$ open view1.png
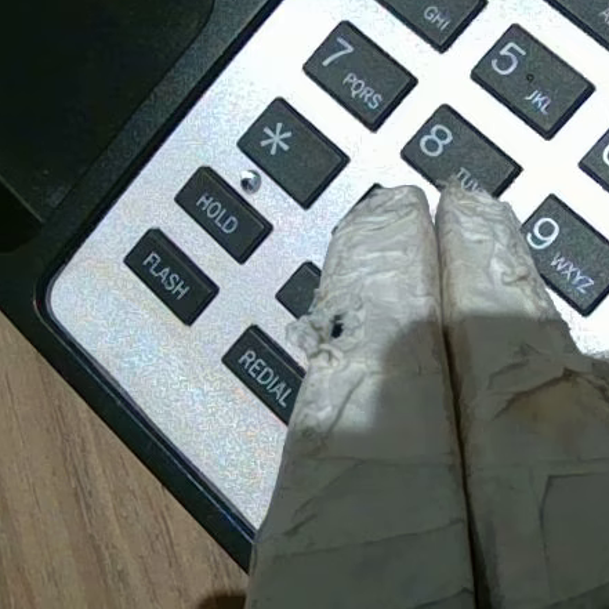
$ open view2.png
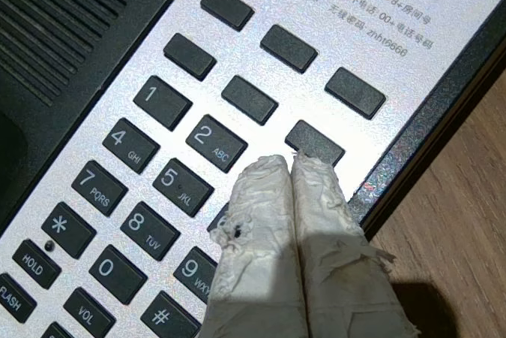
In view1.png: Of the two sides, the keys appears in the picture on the right.
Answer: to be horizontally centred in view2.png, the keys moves right.
